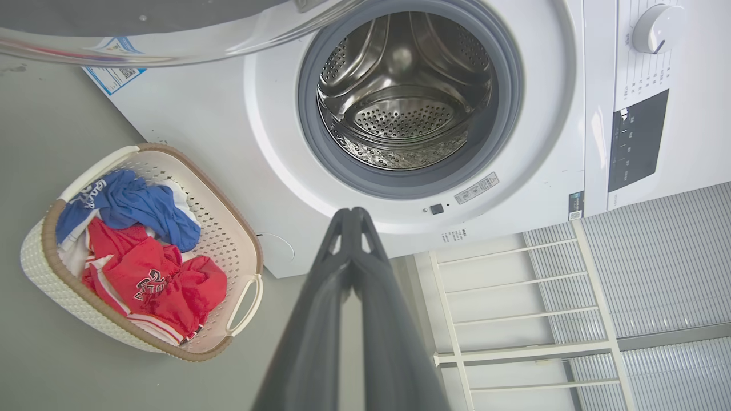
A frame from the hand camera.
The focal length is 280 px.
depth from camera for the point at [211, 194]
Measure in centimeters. 49.6
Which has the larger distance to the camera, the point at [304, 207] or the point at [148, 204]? point at [304, 207]
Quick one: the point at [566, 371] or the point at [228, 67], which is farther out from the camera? point at [566, 371]
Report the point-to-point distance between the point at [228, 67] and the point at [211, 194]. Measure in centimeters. 21.8
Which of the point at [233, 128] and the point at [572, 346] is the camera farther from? point at [572, 346]
